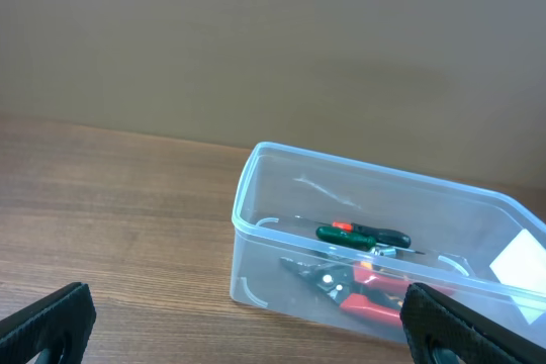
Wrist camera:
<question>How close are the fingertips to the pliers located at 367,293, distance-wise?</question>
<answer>Around 0.226 m, I'd say.</answer>
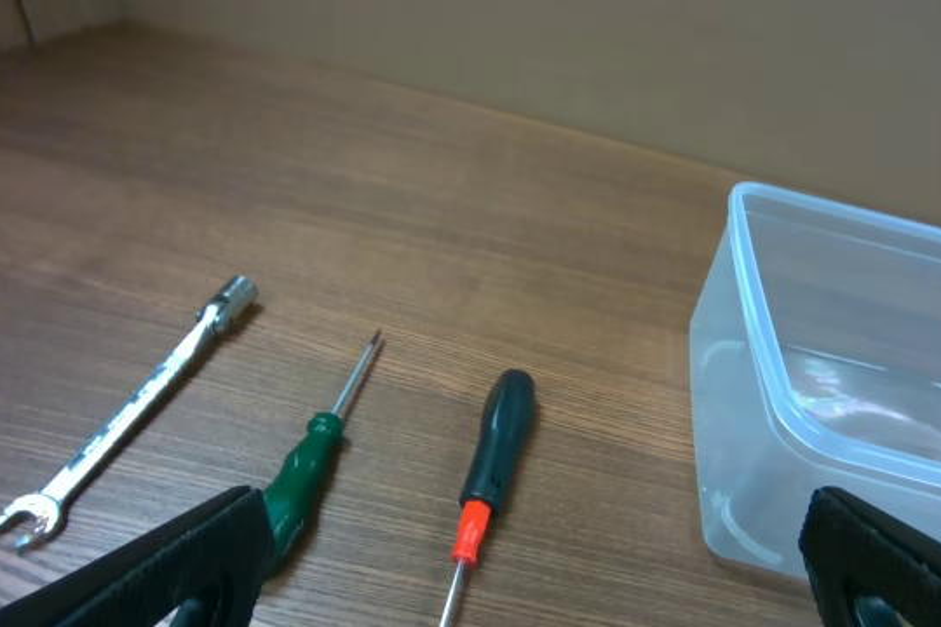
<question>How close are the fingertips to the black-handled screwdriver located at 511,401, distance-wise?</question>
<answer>Around 0.175 m, I'd say.</answer>
